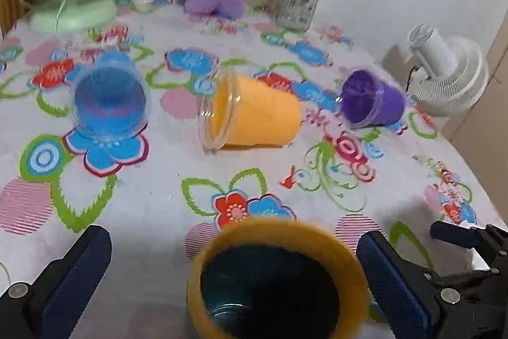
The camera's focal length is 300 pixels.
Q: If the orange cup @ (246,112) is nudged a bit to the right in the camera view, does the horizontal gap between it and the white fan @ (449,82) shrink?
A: Yes
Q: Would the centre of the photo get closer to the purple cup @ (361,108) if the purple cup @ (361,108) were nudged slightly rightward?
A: No
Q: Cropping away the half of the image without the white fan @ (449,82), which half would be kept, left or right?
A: Right
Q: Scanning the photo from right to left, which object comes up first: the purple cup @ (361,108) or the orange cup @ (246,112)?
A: The purple cup
